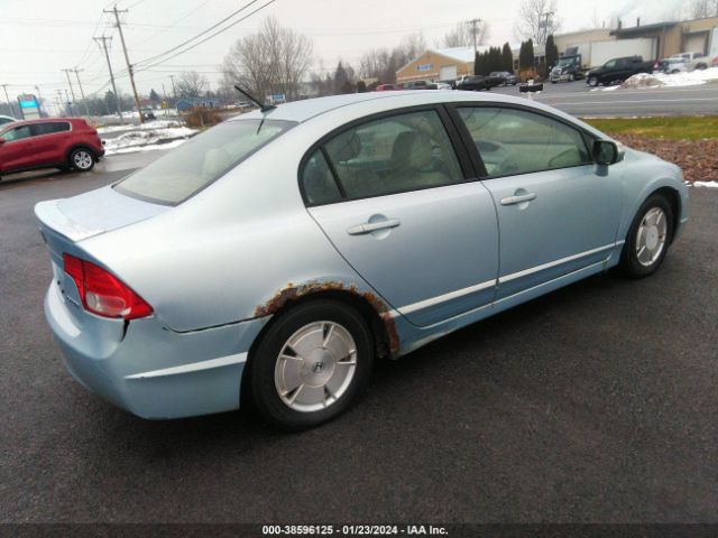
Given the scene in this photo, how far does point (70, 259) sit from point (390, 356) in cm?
159

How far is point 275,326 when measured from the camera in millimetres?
2322

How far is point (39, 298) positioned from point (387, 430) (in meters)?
3.80

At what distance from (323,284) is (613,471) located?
1.45 metres

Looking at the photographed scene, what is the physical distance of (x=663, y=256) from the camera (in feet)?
13.9

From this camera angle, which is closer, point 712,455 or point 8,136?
point 712,455

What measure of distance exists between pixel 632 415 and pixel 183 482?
82.3 inches

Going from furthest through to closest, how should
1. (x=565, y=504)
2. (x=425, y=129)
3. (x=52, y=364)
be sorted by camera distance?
(x=52, y=364) → (x=425, y=129) → (x=565, y=504)

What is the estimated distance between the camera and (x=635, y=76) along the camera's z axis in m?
33.5

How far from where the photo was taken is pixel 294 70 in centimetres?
4938

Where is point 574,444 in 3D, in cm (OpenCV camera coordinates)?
(96, 78, 237)

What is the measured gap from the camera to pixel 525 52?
6075 cm

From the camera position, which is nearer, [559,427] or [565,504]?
[565,504]

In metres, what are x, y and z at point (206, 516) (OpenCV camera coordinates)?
(-0.60, 0.98, 2.09)

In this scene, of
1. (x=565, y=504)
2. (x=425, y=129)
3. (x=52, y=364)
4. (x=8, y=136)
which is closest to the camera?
(x=565, y=504)

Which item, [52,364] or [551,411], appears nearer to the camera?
[551,411]

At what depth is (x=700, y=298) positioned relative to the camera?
3.73 metres

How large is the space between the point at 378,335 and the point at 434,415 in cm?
48

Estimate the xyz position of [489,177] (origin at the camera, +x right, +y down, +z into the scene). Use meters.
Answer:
(0.75, -0.52, 3.04)

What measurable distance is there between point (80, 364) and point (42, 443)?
663 mm

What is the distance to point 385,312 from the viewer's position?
265 centimetres

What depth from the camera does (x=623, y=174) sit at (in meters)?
3.68

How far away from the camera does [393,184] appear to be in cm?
273
